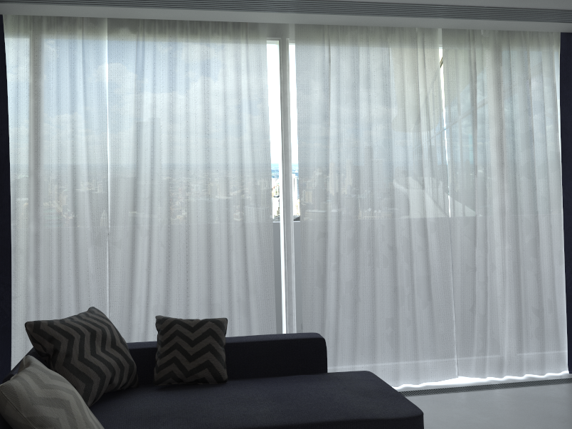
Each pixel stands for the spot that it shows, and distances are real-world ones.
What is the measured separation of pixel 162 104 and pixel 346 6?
1407 mm

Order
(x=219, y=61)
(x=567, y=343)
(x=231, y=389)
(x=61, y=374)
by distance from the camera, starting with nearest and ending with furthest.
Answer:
(x=61, y=374), (x=231, y=389), (x=219, y=61), (x=567, y=343)

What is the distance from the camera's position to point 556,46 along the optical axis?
15.7ft

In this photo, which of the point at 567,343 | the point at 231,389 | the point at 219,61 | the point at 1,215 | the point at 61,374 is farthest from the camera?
the point at 567,343

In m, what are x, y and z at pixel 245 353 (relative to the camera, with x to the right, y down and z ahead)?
(-0.24, 0.80, 3.70)

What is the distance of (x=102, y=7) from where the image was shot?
3840mm

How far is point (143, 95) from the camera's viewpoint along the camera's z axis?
417cm

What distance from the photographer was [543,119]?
4732 mm

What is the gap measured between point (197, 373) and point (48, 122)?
195 centimetres

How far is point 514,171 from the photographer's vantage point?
4684mm

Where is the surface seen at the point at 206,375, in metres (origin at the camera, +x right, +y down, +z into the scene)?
(-0.43, 0.86, 3.44)

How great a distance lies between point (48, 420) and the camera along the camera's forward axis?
7.12 ft

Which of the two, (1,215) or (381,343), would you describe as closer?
(1,215)

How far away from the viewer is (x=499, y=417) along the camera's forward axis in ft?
12.6

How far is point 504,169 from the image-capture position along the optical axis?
4.64 m

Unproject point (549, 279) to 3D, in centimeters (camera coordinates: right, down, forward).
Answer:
(196, 48, 476)

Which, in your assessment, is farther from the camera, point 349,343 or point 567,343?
point 567,343

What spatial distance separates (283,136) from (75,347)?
207cm

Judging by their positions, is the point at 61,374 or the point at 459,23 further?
the point at 459,23

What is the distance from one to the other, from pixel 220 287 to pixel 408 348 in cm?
140

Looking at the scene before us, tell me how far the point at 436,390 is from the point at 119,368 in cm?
223

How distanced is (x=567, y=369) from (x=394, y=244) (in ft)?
5.46

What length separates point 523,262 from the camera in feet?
15.6
